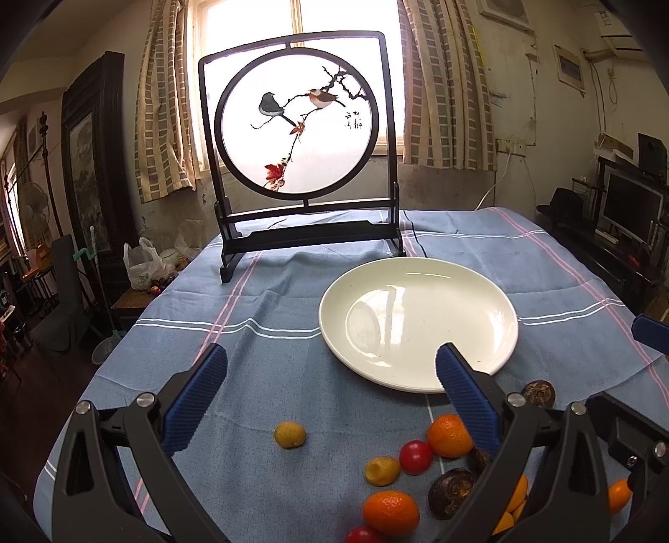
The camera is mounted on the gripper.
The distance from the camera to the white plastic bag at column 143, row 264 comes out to 96.9 centimeters.
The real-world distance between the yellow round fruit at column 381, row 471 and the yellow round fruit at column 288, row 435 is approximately 8.4 centimeters.
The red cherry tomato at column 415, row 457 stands 2.1 centimeters high.
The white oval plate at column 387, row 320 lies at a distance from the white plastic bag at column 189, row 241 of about 126.2 centimeters.
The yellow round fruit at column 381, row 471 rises 1.9 centimeters from the table.
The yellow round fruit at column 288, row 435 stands 1.8 centimeters high.
